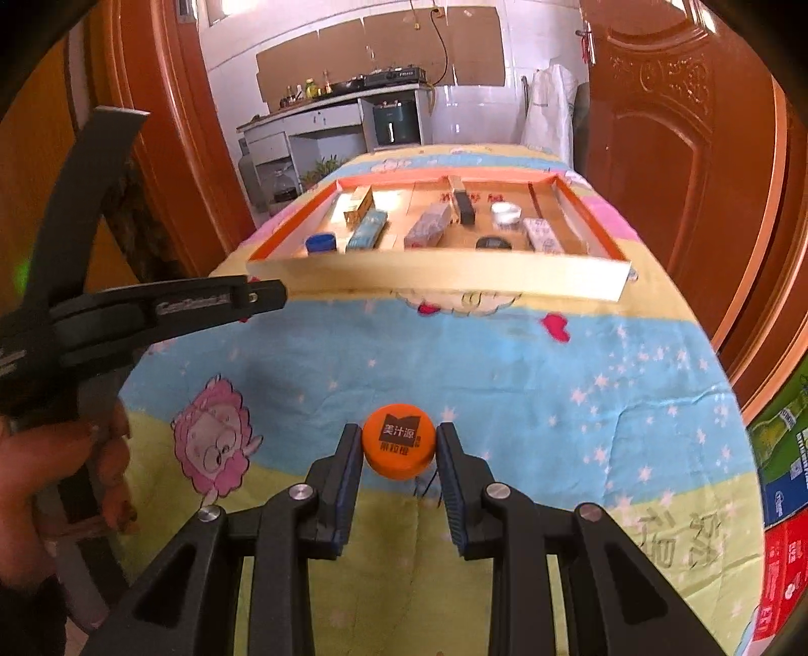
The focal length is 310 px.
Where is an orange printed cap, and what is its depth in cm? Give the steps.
Position in the image: (399, 443)
Edge pixels: (399, 403), (399, 481)
Apparent size = 481 − 403 = 78 px
Actual size ≈ 3.1 cm
Distance = focal length × actual size ÷ apparent size = 310 × 3.1 ÷ 78 = 12.3 cm
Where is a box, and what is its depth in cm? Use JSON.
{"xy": [439, 275], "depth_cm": 20.7}
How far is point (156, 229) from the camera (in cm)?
24.9
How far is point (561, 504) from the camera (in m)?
0.11
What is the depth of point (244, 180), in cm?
198.9
